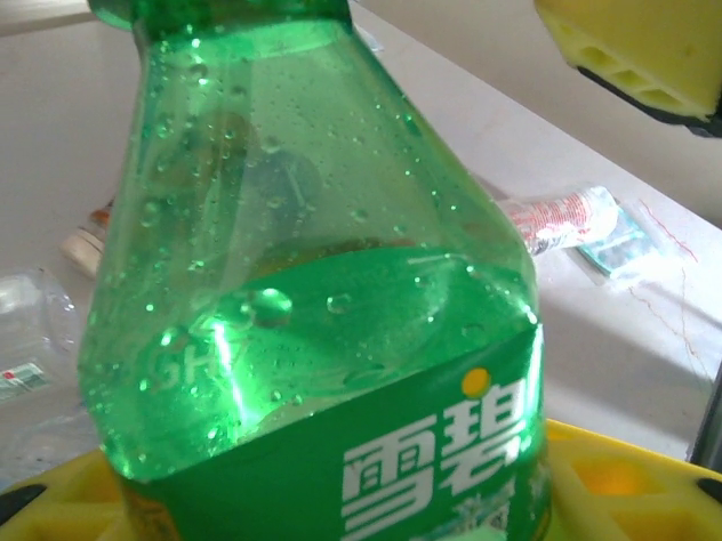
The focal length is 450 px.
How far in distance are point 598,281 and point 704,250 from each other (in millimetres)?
167

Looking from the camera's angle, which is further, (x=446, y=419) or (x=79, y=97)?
(x=79, y=97)

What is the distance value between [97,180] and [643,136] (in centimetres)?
62.8

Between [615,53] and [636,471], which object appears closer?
[636,471]

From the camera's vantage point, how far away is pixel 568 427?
0.267ft

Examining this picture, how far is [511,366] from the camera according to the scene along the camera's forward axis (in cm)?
4.9

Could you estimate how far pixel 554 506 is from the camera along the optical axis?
64mm

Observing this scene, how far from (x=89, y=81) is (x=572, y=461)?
1.701 ft

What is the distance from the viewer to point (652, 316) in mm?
399

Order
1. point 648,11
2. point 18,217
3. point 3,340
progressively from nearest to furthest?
point 648,11 < point 3,340 < point 18,217

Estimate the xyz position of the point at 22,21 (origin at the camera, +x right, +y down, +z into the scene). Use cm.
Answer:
(-36.2, -26.7, 47.6)

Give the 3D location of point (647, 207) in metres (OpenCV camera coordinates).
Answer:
(0.323, -0.072, 0.502)

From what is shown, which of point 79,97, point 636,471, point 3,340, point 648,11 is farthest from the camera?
point 79,97

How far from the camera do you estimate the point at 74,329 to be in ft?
0.893

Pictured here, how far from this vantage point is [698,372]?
0.370 m

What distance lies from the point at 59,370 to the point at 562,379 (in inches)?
13.25

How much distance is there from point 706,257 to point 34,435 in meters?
0.598

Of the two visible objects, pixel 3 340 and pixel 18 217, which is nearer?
pixel 3 340

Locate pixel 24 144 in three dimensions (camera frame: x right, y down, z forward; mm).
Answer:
(-279, -105, 369)

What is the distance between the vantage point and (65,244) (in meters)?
0.286

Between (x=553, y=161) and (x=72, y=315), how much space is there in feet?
1.634

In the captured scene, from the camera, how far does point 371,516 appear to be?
4.6 cm

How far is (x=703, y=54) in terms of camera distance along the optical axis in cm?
11.6
